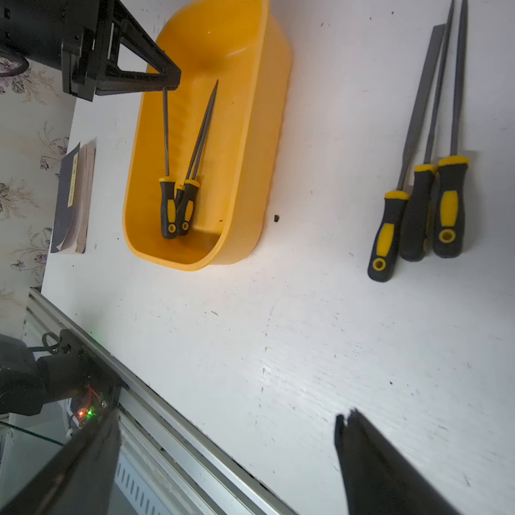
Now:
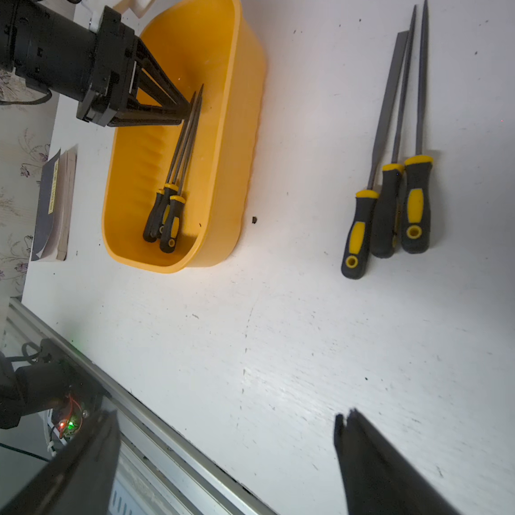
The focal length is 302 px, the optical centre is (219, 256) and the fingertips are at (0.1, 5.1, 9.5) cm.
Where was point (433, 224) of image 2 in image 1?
[467, 228]
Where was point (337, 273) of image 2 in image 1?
[362, 275]
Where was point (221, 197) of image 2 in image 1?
[244, 195]
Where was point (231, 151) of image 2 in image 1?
[255, 148]
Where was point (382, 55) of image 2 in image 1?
[415, 51]
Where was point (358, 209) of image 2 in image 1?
[386, 210]
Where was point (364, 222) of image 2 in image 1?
[393, 224]
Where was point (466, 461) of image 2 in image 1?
[496, 472]
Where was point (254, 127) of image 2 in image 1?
[278, 124]
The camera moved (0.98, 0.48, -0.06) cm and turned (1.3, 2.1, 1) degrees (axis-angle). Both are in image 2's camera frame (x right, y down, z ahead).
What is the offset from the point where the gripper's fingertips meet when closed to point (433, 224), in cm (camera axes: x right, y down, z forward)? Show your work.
In image 1: (467, 228)
Lens distortion: small
With the camera's turn undone = (467, 228) rotated by (-1.3, -2.1, -1) degrees = (448, 232)
Parallax in x = 448 - 433 = 15 px
Pixels from centre = 448 - 219 = 229 px
Depth = (focal length × move right - pixels from centre × move ahead) / parallax = (302 × 0.98 - 229 × (-0.06)) / 15 = (295.96 - (-13.74)) / 15 = 309.7 / 15 = 20.6 cm
Right of the camera ≈ 14.6 cm
Down from the camera ≈ -2.0 cm
From the fingertips = (right, down, depth) - fingertips = (14.6, -2.0, 20.6) - (0.1, 5.1, 9.5) = (14.5, -7.1, 11.1) cm
Between the fingers? no
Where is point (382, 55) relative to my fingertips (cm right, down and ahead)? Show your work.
In image 1: (415, 51)
Lens distortion: small, but non-square pixels can throw off triangulation
Estimated depth ≈ 23.2 cm
Right of the camera ≈ 12.5 cm
Down from the camera ≈ -14.4 cm
From the fingertips = (right, down, depth) - fingertips = (12.5, -14.4, 23.2) - (0.1, 5.1, 9.5) = (12.4, -19.5, 13.7) cm
Between the fingers? no
